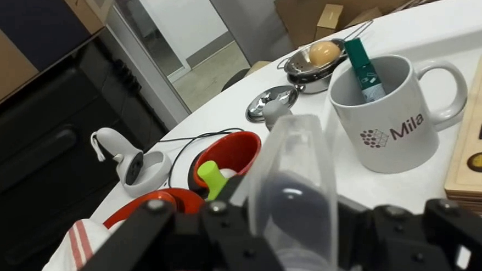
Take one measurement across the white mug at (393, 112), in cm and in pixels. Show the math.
Real span ≈ 13.1 cm
Endpoints: (343, 126), (467, 92)
Span in pixels = √((467 − 343)² + (126 − 92)²) = 129 px
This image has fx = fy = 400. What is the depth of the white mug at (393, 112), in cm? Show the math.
Distance from the camera = focal length × real span ÷ span in pixels = 400 × 13.1 ÷ 129 = 40.6 cm
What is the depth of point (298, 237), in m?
0.143
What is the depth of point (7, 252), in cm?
118.1
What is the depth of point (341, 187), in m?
0.466
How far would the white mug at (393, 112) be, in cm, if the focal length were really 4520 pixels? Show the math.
Distance from the camera = focal length × real span ÷ span in pixels = 4520 × 13.1 ÷ 129 = 459.0 cm
